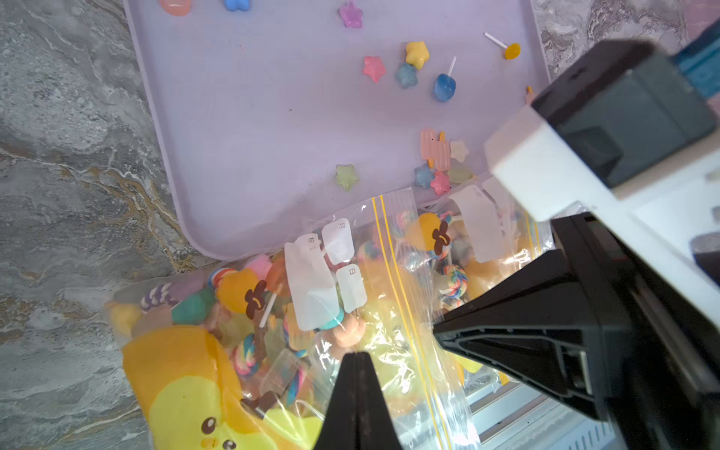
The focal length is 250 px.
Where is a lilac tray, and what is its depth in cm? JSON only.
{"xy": [268, 108], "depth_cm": 20.2}
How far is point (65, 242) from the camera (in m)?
0.163
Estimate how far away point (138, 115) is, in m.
0.178
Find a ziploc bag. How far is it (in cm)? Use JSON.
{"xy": [241, 335], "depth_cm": 15.5}
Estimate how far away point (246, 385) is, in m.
0.147
